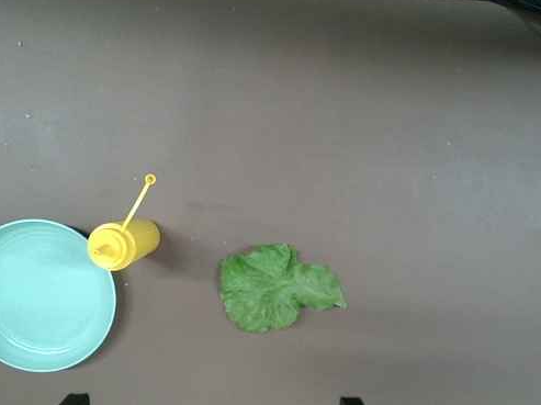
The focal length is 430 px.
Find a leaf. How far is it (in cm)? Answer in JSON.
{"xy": [267, 288], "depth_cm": 55.9}
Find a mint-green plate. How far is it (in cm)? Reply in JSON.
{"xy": [37, 300], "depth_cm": 55.7}
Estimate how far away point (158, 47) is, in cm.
53.1
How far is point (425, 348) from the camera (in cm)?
58.1
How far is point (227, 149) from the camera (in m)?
0.547
